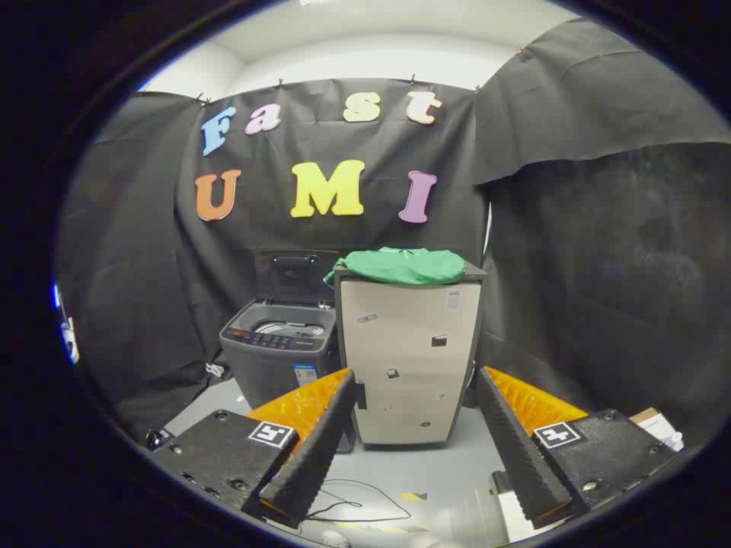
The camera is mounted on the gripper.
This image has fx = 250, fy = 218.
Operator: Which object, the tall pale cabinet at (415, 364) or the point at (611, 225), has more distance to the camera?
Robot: The tall pale cabinet at (415, 364) is further away.
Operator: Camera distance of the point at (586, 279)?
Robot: Its depth is about 48.3 cm.
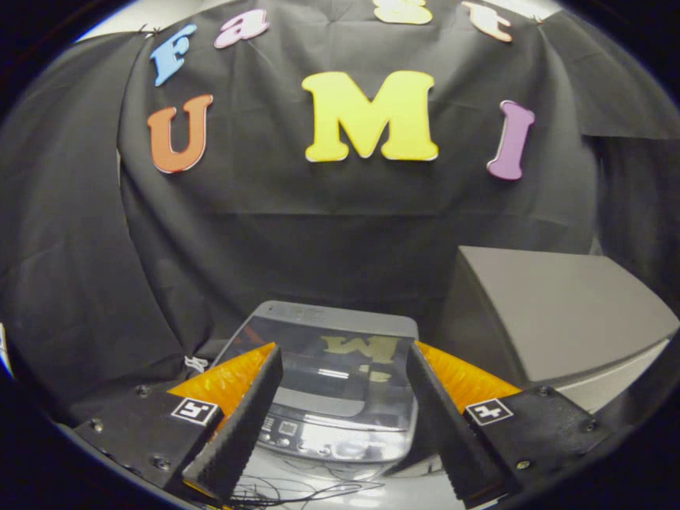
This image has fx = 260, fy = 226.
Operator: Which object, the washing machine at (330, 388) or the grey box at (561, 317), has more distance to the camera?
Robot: The washing machine is further away.
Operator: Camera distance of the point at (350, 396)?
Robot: Its depth is about 39.7 cm.
